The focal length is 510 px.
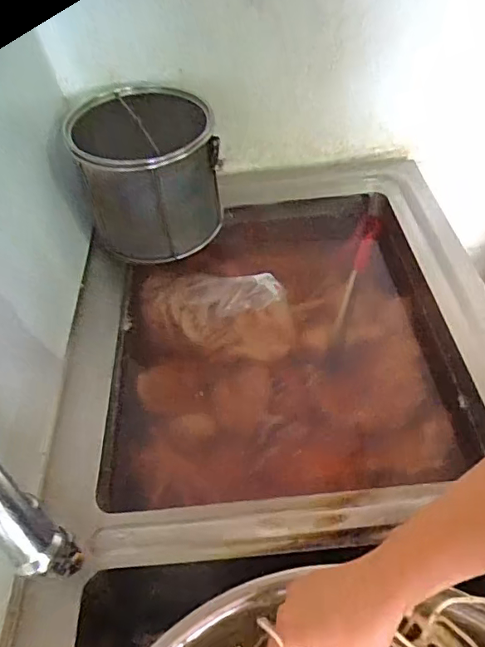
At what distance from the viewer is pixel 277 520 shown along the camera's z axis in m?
0.471

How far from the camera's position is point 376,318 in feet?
2.383

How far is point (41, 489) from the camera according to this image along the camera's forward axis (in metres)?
0.492

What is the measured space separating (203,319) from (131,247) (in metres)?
0.148

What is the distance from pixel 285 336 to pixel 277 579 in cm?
35.7

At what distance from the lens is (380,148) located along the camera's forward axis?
2.833 ft

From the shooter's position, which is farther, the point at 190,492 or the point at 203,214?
the point at 203,214

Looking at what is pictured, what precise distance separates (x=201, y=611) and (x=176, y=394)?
0.954 ft

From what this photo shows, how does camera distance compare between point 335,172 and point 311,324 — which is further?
point 335,172

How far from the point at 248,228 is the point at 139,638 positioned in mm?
585

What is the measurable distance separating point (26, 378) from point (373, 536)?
37.2 cm

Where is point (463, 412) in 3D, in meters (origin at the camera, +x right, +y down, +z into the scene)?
(0.258, 0.104, 0.598)

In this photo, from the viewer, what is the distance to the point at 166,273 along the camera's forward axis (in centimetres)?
79.3

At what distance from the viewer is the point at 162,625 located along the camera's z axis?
0.588 m

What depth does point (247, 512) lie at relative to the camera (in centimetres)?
48.1

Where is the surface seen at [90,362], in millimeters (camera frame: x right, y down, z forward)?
(-187, 48, 634)

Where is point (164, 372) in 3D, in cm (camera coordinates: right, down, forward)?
(-10.4, 6.6, 68.0)

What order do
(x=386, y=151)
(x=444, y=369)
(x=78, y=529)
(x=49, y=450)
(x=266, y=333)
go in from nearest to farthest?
(x=78, y=529)
(x=49, y=450)
(x=444, y=369)
(x=266, y=333)
(x=386, y=151)

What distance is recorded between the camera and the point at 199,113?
2.417 feet

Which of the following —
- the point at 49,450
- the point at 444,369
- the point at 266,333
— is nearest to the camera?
the point at 49,450

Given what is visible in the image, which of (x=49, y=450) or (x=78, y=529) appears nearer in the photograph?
(x=78, y=529)

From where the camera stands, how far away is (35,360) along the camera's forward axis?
21.91 inches

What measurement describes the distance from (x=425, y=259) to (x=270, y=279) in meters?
0.229
